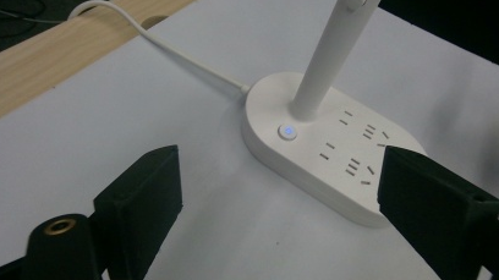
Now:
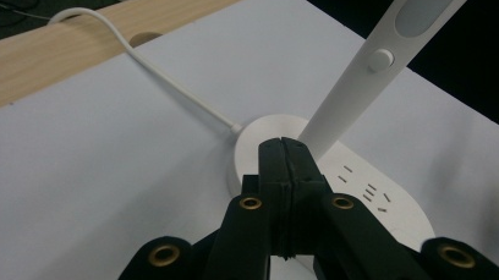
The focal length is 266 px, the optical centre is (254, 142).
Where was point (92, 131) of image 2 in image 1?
[122, 103]
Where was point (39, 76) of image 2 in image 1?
[69, 64]
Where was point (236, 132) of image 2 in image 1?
[245, 92]
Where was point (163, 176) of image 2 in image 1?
[186, 135]
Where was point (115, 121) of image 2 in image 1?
[140, 94]
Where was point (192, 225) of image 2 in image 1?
[216, 172]
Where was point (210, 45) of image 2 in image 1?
[214, 20]
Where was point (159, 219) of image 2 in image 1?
[188, 169]
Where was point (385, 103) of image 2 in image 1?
[385, 57]
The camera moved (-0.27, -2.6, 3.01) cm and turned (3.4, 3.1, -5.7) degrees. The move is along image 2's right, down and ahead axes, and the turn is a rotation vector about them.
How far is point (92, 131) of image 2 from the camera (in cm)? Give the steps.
In image 1: (122, 103)
Lens distortion: small
Without the rotation = (122, 103) rotated by (-3.4, -3.1, 5.7) degrees = (109, 104)
Disparity in y = 104 - 131 = -27 px
Pixels from centre = 104 - 142 = -38 px
Depth = (focal length × move down - pixels from centre × move ahead) / disparity = (266 × (-2.6) - (-38) × 3.01) / (-27) = (-691.6 - (-114.38)) / (-27) = -577.22 / (-27) = 21.4 cm
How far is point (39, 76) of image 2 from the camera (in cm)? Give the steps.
In image 1: (69, 64)
Lens distortion: small
Without the rotation = (69, 64) rotated by (-3.4, -3.1, 5.7) degrees = (59, 59)
Disparity in x = 59 - 39 = 20 px
Pixels from centre = 59 - 254 = -195 px
Depth = (focal length × move right - pixels from centre × move ahead) / disparity = (266 × (-0.27) - (-195) × 3.01) / 20 = (-71.82 - (-586.95)) / 20 = 515.13 / 20 = 25.8 cm
